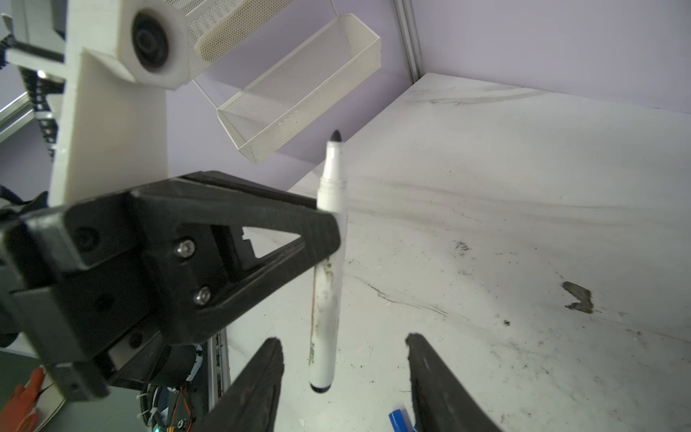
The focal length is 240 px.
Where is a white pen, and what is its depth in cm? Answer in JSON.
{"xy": [332, 194], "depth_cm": 10.0}
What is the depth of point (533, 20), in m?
0.39
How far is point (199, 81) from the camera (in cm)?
47.9
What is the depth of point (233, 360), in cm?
40.2
